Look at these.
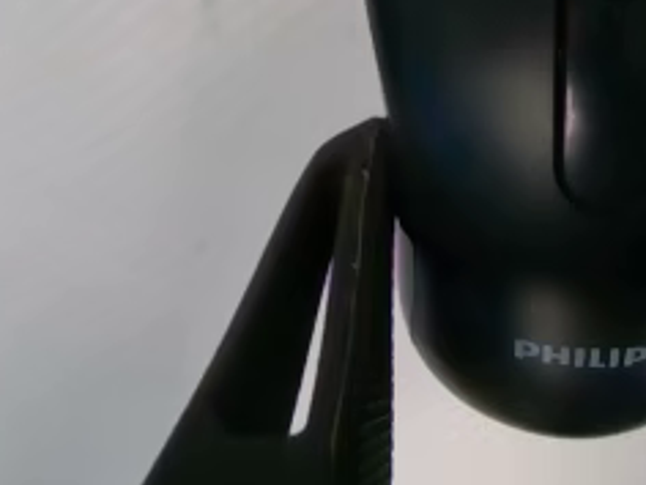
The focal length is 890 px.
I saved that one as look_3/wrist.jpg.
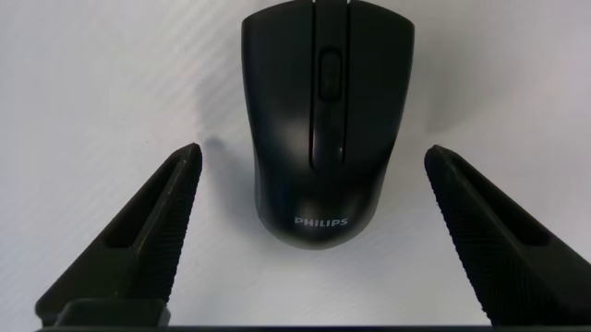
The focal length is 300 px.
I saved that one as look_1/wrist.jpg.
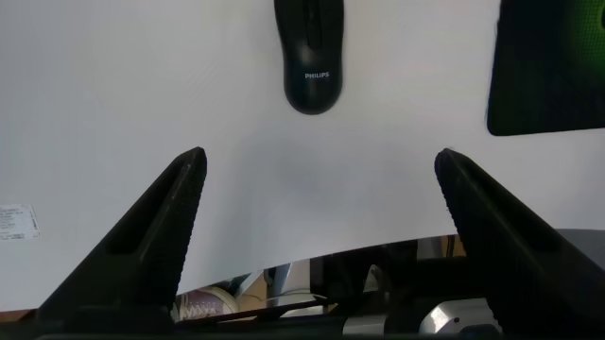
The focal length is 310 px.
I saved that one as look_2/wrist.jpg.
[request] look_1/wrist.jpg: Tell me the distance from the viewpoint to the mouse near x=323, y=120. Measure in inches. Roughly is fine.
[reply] 4 inches
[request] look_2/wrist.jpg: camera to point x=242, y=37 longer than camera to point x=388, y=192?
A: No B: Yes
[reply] A
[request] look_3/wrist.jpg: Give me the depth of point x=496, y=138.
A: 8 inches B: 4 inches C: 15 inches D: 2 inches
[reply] B
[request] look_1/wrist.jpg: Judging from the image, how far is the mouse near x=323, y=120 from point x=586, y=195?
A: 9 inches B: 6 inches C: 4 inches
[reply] B
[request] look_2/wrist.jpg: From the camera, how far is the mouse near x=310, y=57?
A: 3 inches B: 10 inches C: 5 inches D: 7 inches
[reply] B
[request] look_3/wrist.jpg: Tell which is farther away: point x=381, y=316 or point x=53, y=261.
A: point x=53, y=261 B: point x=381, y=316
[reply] A
